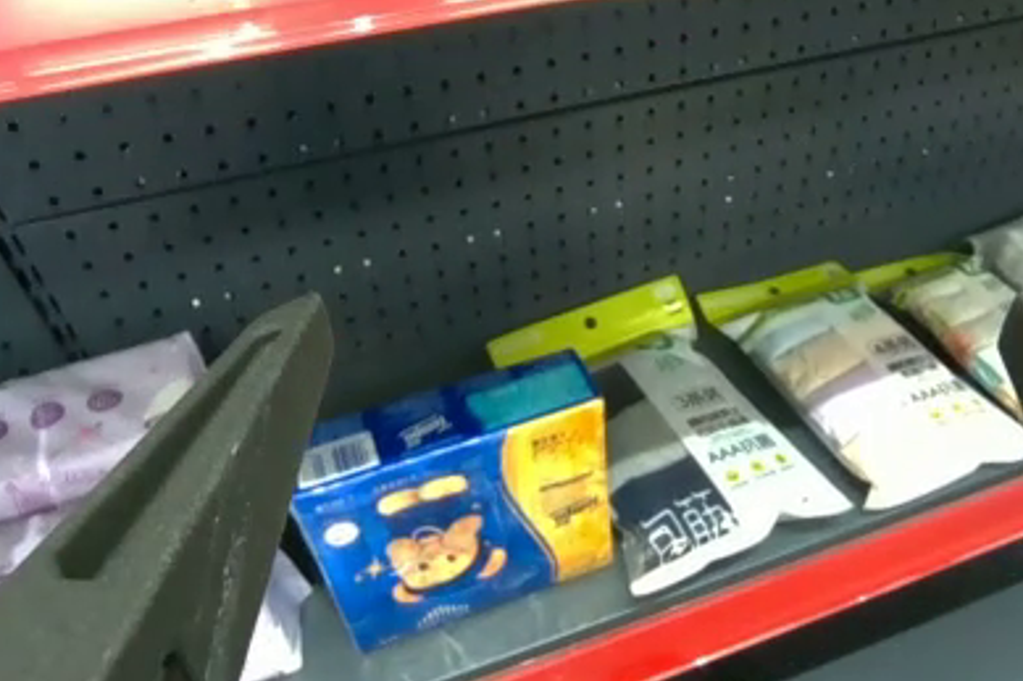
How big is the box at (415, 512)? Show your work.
True span ~ 15.5 cm
Edge pixels: (312, 547), (604, 450)
Apparent span = sqrt((604 - 312)**2 + (547 - 450)**2) = 308 px
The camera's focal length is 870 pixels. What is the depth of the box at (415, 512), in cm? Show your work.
Distance = focal length * true span / apparent span = 870 * 15.5 / 308 = 43.8 cm
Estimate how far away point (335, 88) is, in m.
0.52
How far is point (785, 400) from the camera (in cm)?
61.8
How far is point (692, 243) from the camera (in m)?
0.69
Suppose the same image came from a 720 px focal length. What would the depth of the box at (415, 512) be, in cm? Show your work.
Distance = focal length * true span / apparent span = 720 * 15.5 / 308 = 36.2 cm
